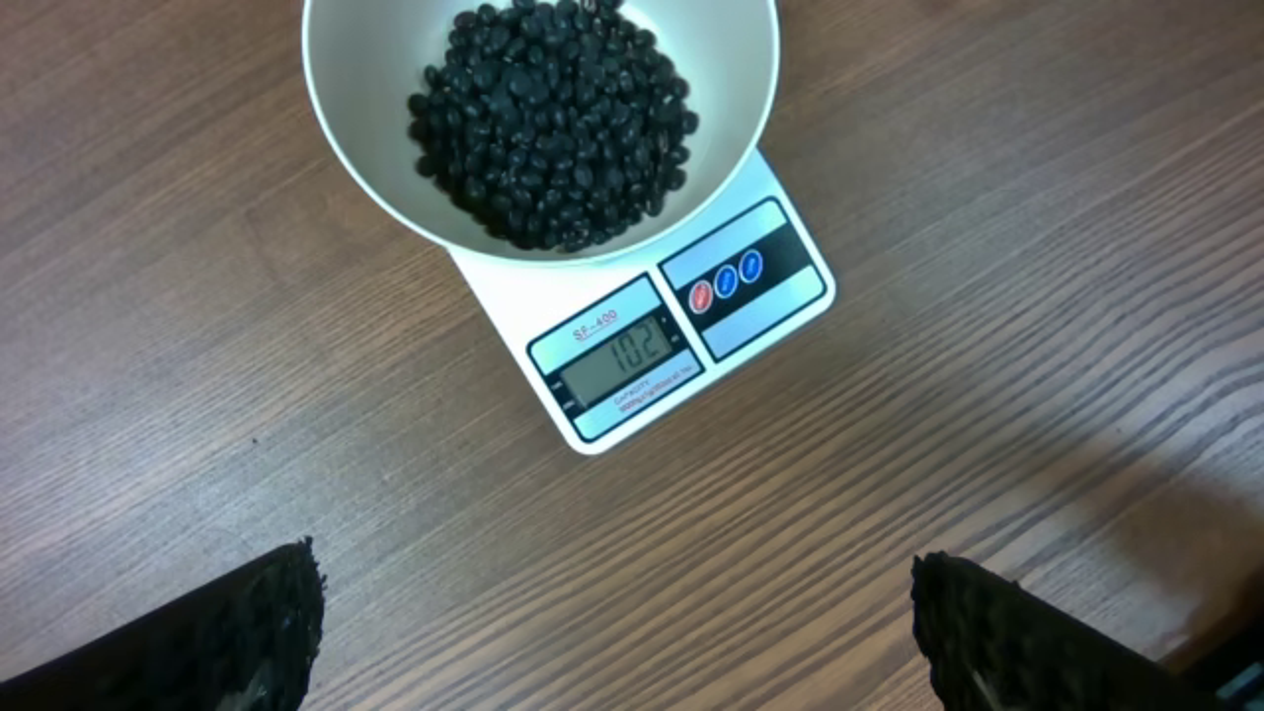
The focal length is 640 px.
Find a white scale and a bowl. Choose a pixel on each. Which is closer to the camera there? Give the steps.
White scale: pixel (629, 328), depth ≈ 30.4 cm
Bowl: pixel (376, 40), depth ≈ 25.4 cm
Compare the depths: 25.4 < 30.4
Answer: bowl
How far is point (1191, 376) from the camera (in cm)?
34.5
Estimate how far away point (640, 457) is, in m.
0.321
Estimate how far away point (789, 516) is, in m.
0.324
